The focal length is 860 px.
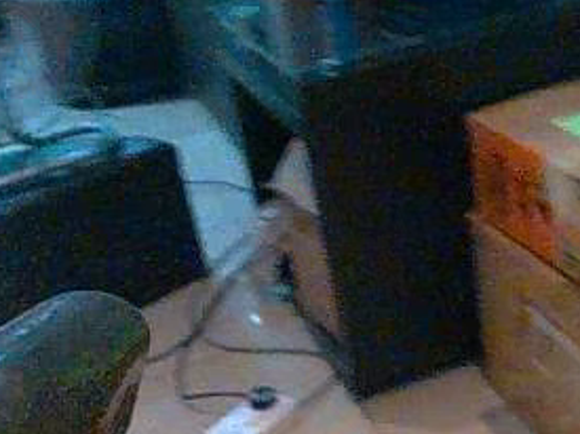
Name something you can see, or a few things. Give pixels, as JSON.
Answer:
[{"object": "dark cabinet", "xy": [435, 79]}, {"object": "black box", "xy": [32, 215]}]

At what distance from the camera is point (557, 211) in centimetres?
91.2

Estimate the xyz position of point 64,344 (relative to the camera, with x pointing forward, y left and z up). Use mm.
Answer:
(83, 22, -13)

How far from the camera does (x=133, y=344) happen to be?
92 millimetres

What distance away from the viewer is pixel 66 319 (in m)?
0.087

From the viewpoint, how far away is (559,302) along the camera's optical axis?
95.6 centimetres

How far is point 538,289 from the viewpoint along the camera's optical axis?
3.277 feet

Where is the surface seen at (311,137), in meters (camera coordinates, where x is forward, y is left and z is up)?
(1.036, -0.026, 0.092)

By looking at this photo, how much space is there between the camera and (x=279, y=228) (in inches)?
54.71

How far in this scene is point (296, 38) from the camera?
3.783 ft

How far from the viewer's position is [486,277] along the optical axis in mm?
1146
